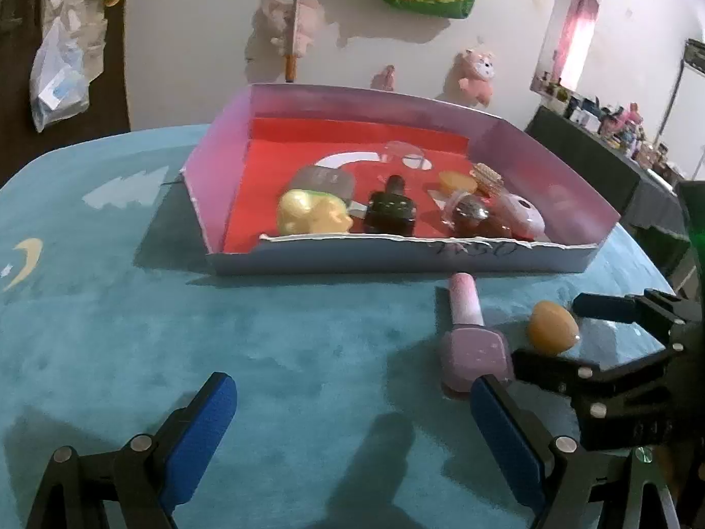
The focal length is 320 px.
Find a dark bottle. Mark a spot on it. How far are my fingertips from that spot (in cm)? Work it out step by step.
Where the fingertips would meet: at (350, 372), depth ≈ 13.1 cm
Dark bottle: at (392, 212), depth ≈ 20.4 cm
Ahead = object depth - fingertip depth = 20.4 - 13.1 = 7.3 cm
Right of the fingertips ≈ 2.8 cm
Down from the fingertips ≈ -8.7 cm
Straight-line distance = sqrt(ahead^2 + right^2 + down^2) = sqrt(7.3^2 + 2.8^2 + (-8.7)^2) = 11.7 cm
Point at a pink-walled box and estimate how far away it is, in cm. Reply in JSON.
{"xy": [579, 219], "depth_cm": 23.9}
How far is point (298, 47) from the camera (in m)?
0.817
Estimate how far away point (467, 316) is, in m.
0.163
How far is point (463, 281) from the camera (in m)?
0.179
